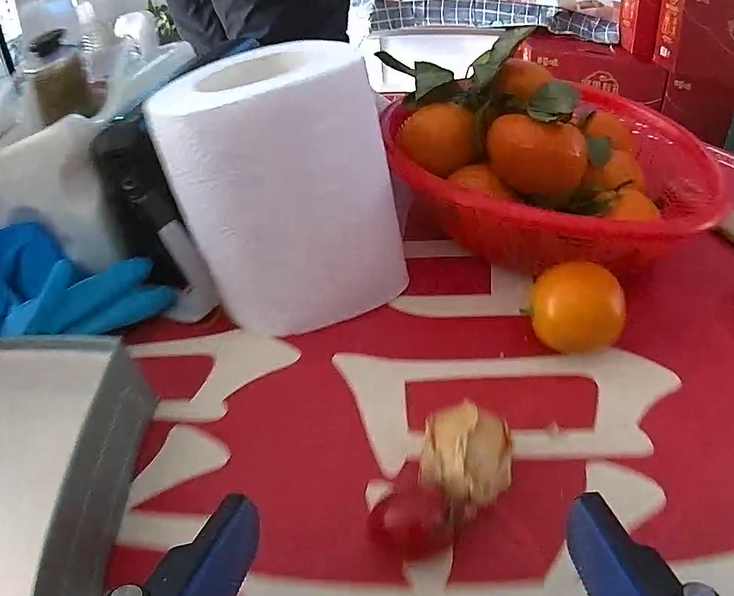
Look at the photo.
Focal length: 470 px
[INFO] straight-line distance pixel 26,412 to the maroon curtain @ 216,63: can't see any maroon curtain
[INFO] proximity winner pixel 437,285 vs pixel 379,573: pixel 379,573
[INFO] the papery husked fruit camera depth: 11 cm
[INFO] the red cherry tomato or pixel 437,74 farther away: pixel 437,74
